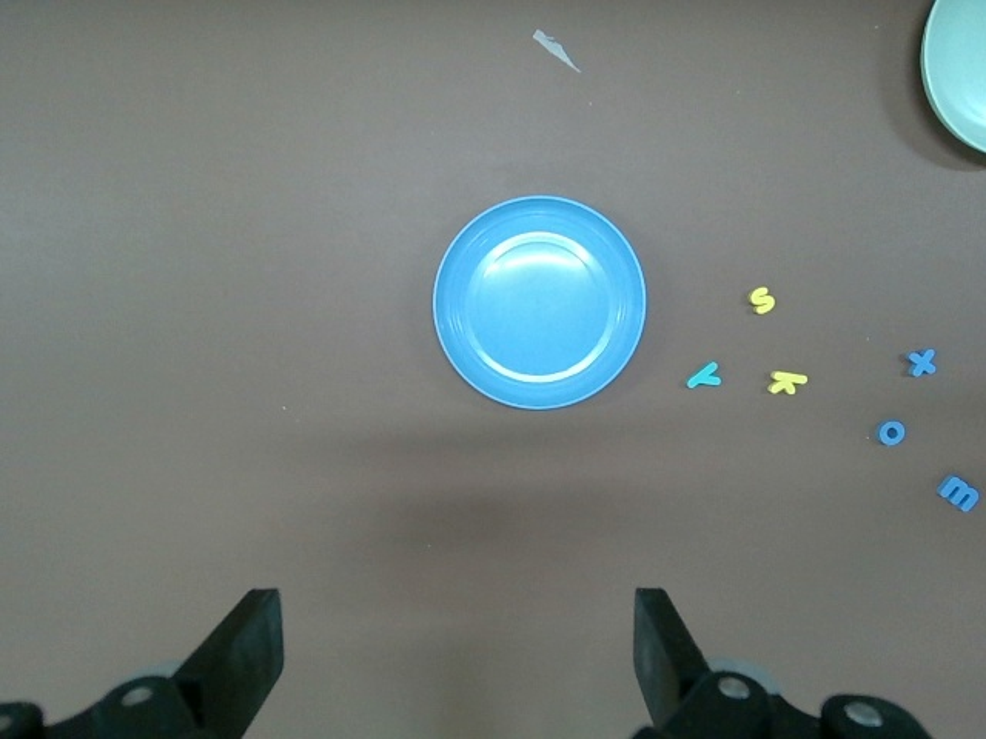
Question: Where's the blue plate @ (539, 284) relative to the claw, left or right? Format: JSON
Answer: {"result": "right"}

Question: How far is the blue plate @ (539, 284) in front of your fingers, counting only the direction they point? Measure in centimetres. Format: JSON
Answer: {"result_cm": 41.8}

